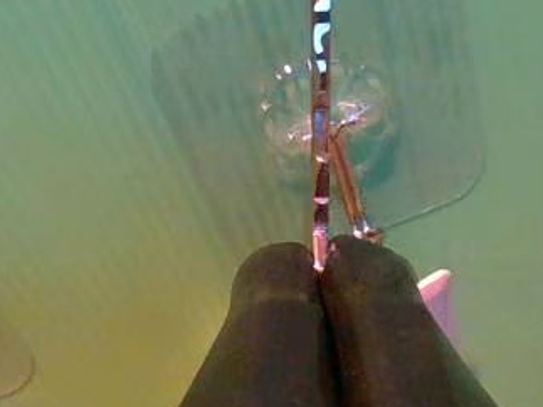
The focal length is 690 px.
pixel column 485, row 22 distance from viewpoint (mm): 123
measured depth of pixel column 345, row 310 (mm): 80
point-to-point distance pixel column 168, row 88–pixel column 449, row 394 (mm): 74
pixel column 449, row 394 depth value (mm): 66
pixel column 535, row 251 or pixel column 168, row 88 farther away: pixel column 535, row 251
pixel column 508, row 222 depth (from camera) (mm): 143
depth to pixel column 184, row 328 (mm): 143
